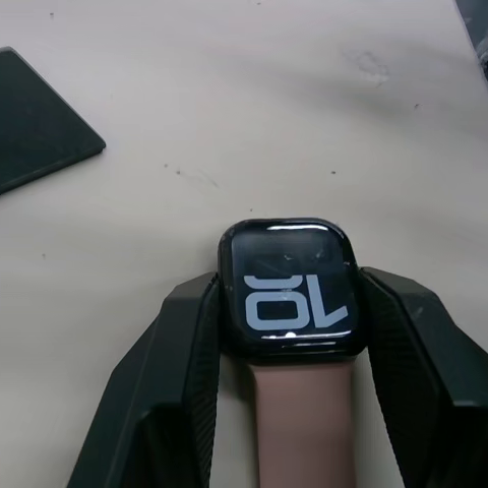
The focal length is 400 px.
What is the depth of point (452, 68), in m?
0.21
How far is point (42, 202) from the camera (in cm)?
11.5
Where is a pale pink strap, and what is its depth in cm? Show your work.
Location: (305, 441)
Edge pixels: (257, 428), (351, 424)
Size in the image = √((351 - 257)² + (428 - 424)²) = 94 px
Physical size ≈ 2.1 cm
Distance = focal length × physical size / size in the image = 400 × 2.1 / 94 = 8.9 cm
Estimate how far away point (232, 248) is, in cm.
10.1
